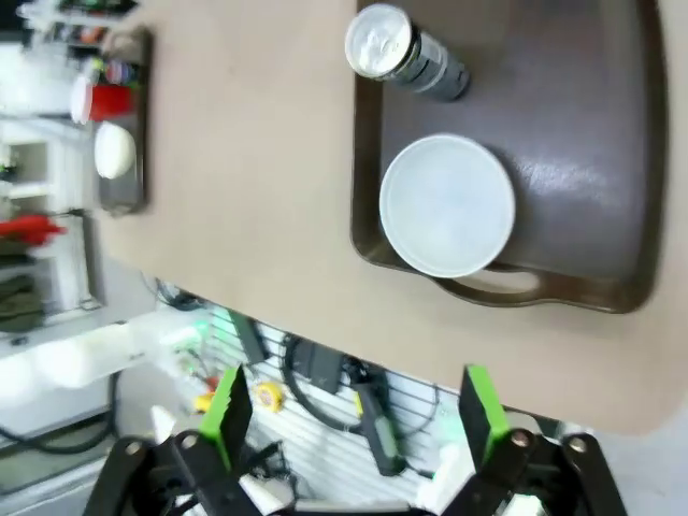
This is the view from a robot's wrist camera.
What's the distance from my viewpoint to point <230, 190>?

53.2 centimetres

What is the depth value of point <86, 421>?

369.2 centimetres

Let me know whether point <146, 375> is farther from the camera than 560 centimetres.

No

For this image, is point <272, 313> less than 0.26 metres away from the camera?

No

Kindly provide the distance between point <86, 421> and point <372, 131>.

502.2 centimetres

